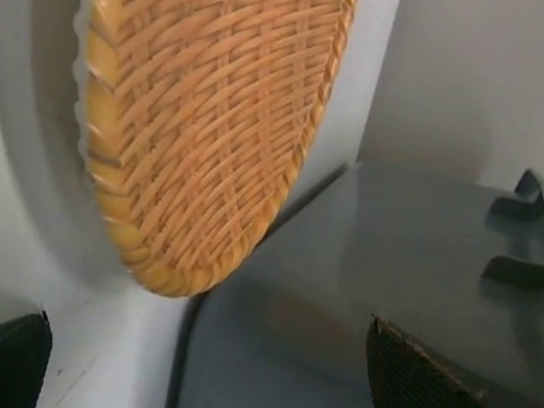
The surface at 359,209 sits 34.3 cm from the camera.
Seen from the camera, the surface at 498,360 lies at a depth of 19.9 cm.
From the viewpoint, the surface at 413,57 is farther than the surface at 523,312 by approximately 27.6 cm.
From the look of it, the surface at 13,12 is 10.6 cm from the camera.
The z-distance from the camera to the surface at 329,144 is 40.6 cm.
The distance between the lens and the surface at 185,328 is 24.8 cm.
A straight line from the surface at 13,12 to the surface at 329,144 would be 31.3 cm long.
The actual distance between the surface at 185,328 and the surface at 523,312 is close to 14.4 cm.
